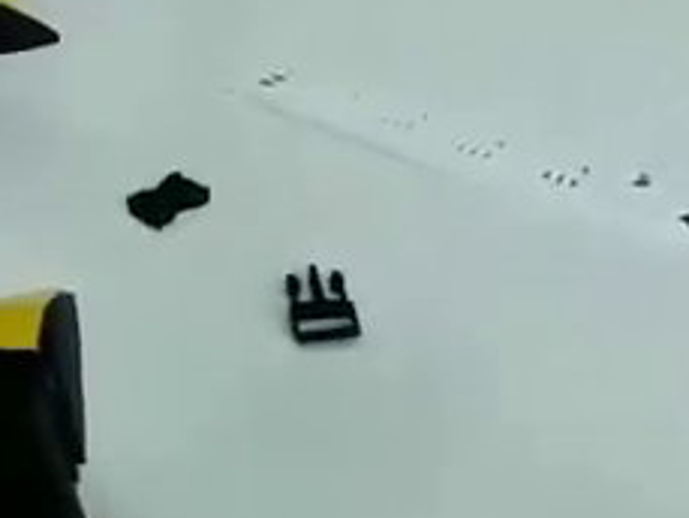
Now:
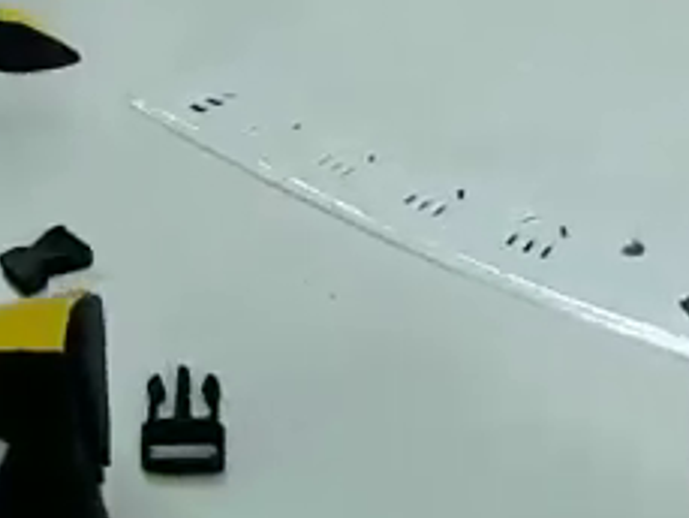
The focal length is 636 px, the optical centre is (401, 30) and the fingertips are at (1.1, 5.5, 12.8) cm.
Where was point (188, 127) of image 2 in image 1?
[263, 97]
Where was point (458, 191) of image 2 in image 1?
[498, 142]
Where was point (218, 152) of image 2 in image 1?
[292, 116]
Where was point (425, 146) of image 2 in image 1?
[463, 110]
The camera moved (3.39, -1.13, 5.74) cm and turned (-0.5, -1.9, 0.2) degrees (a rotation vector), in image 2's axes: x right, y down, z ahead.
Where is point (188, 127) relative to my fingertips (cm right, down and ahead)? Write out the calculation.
Match in image 1: (263, 97)
Lens distortion: too large to triangulate
Depth by eye ≈ 27.8 cm
Right of the camera ≈ -9.8 cm
Down from the camera ≈ 4.5 cm
From the fingertips = (right, down, depth) − fingertips = (-9.8, 4.5, 27.8) − (1.1, 5.5, 12.8) = (-10.9, -1.0, 15.0) cm
Between the fingers? no
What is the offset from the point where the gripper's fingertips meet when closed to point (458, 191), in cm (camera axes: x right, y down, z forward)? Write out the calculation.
Match in image 1: (498, 142)
Lens distortion: small
Corrected for the turn = (498, 142) rotated by (0.5, 1.9, -0.2) degrees = (520, 137)
Shift in x = 520 − 458 = 62 px
Pixels from centre = 520 − 401 = 119 px
Depth = (focal length × move right − pixels from centre × move ahead) ÷ shift = (636 × 3.39 − 119 × 5.74) ÷ 62 = (2156.04 − 683.06) ÷ 62 = 1472.98 ÷ 62 = 23.8 cm
Right of the camera ≈ 2.2 cm
Down from the camera ≈ 6.2 cm
From the fingertips = (right, down, depth) − fingertips = (2.2, 6.2, 23.8) − (1.1, 5.5, 12.8) = (1.1, 0.7, 11.0) cm
Between the fingers? no
